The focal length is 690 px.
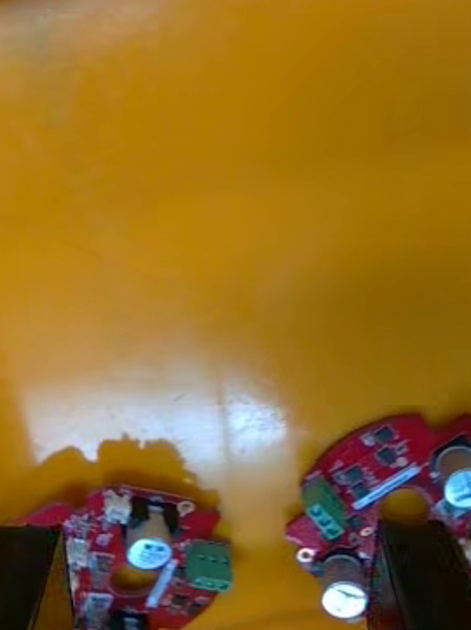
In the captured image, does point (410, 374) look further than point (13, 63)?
Yes

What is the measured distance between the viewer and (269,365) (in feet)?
0.803

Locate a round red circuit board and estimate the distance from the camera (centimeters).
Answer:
(407,499), 27.0 centimeters

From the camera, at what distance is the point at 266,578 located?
0.966ft

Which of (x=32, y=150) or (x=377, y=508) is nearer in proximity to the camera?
(x=32, y=150)

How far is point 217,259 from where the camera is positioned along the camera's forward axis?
22.4cm

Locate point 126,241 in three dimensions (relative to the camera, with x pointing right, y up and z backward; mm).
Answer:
(-35, 24, -221)

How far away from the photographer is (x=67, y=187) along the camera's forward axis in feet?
0.694

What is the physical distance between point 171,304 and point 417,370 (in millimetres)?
90

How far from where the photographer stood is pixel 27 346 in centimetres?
23.9

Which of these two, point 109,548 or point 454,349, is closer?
point 454,349

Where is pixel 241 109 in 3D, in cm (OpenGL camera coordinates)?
(0.2, 6.2, -20.1)

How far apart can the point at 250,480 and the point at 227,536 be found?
0.029 m

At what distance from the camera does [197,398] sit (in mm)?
251

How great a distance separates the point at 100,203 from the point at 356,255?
85 mm

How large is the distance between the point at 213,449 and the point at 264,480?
0.024 metres

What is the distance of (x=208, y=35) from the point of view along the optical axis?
0.190 meters

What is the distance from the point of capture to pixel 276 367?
245 millimetres
